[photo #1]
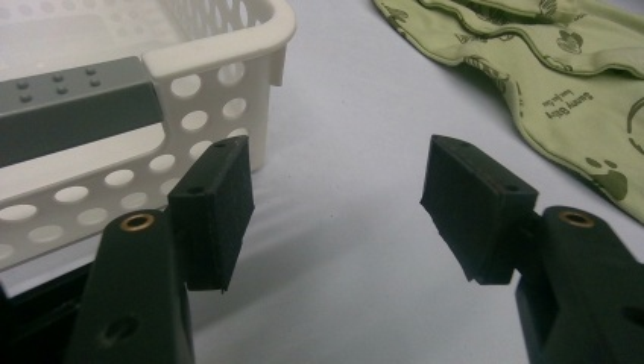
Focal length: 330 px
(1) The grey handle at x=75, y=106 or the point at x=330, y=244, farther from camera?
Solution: point at x=330, y=244
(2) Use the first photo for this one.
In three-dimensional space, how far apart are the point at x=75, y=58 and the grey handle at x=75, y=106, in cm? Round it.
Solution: 15
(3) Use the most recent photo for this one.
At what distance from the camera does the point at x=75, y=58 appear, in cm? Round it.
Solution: 18
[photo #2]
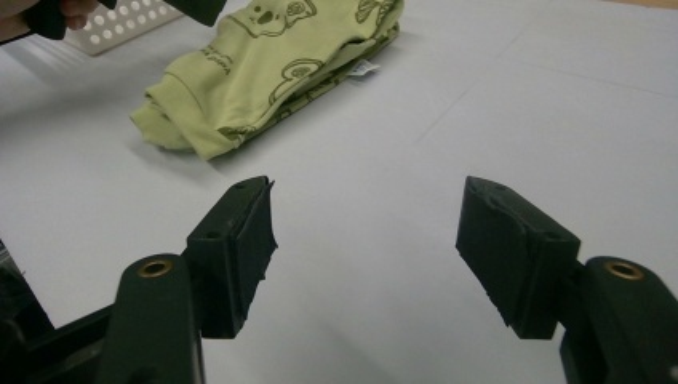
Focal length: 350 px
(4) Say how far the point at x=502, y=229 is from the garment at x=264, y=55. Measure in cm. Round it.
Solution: 24
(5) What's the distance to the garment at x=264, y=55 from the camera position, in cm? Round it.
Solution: 27
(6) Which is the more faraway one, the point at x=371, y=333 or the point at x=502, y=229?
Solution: point at x=371, y=333
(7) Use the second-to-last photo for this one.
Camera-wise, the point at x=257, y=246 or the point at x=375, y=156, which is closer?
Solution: point at x=257, y=246
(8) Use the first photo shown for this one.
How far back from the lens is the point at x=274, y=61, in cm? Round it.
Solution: 11
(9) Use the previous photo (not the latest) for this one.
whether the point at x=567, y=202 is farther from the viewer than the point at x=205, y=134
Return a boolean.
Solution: True
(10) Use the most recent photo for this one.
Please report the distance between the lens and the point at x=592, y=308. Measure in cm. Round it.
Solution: 6
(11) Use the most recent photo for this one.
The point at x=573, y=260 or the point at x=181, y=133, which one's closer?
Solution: point at x=573, y=260
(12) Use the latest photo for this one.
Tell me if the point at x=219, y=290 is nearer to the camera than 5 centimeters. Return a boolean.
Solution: False
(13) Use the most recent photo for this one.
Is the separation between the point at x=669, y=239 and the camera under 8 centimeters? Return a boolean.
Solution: False
